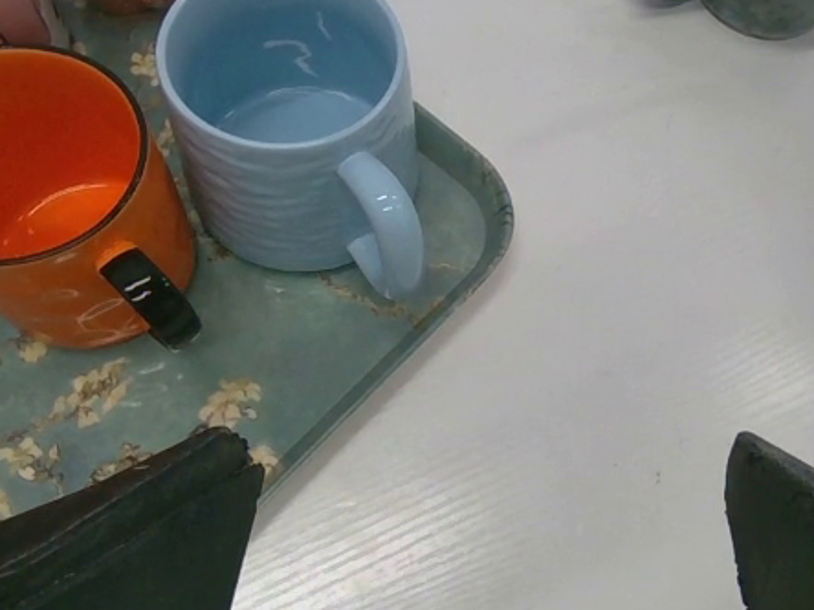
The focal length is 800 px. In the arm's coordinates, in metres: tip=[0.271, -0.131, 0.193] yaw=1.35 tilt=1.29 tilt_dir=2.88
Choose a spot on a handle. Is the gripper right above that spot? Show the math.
Handle: pixel (389, 250)
Where the gripper would land: (454, 572)
Offset right in the image ≈ -0.030 m
Offset up in the image ≈ 0.105 m
Image right, in the arm's axes = (cos(yaw), sin(yaw)) = (cos(1.35), sin(1.35)) = (0.219, 0.976)
Image up, in the arm's axes = (-sin(yaw), cos(yaw)) = (-0.976, 0.219)
Move = offset right × image right + offset up × image up = -0.030 × (0.219, 0.976) + 0.105 × (-0.976, 0.219) = (-0.109, -0.006) m
Target = tip + move = (0.271, -0.131) + (-0.109, -0.006) = (0.162, -0.137) m
Length of the move = √((-0.109)² + (-0.006)²) = 0.109 m
Lined up (within 0.02 m)? 0.109 ≥ 0.02, so no
